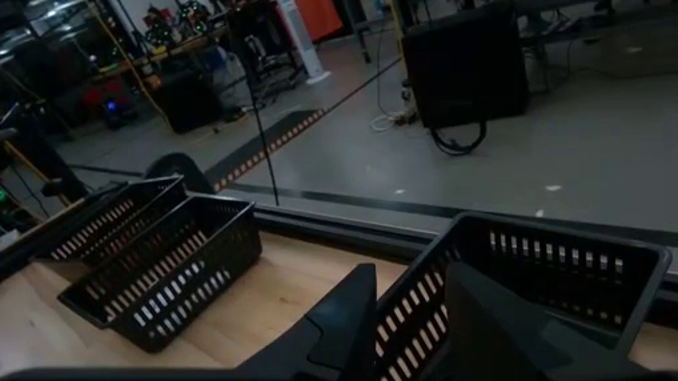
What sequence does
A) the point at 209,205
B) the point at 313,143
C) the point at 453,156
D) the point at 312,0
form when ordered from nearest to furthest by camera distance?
1. the point at 209,205
2. the point at 453,156
3. the point at 313,143
4. the point at 312,0

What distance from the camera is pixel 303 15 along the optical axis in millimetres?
4774

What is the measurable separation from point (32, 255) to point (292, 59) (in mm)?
4276

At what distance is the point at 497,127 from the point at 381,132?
78.1cm

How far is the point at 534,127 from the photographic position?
213.0 cm

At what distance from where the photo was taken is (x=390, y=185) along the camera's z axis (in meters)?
2.164

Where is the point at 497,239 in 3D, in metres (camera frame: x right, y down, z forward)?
(0.096, 0.029, 0.254)

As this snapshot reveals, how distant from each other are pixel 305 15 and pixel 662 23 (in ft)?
11.491

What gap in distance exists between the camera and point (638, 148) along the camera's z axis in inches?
65.38

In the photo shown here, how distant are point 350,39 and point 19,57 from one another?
11.486 ft

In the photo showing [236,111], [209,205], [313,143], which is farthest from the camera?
[236,111]

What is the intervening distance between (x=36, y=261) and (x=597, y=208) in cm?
159.0

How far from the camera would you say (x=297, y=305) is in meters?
0.340

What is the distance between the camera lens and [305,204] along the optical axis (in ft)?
7.693

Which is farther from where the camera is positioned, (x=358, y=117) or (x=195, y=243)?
(x=358, y=117)

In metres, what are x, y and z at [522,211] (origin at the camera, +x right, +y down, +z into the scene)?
(0.711, 0.079, 1.612)

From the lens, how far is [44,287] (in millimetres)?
562

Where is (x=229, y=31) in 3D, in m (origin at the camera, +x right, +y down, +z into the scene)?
(-1.054, -1.547, 4.326)

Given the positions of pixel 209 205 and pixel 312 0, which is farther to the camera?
pixel 312 0

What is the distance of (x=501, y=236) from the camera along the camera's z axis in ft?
0.837

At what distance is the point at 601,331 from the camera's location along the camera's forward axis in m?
0.217

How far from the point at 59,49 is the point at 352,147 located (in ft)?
12.239

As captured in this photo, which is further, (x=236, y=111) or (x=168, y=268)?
(x=236, y=111)
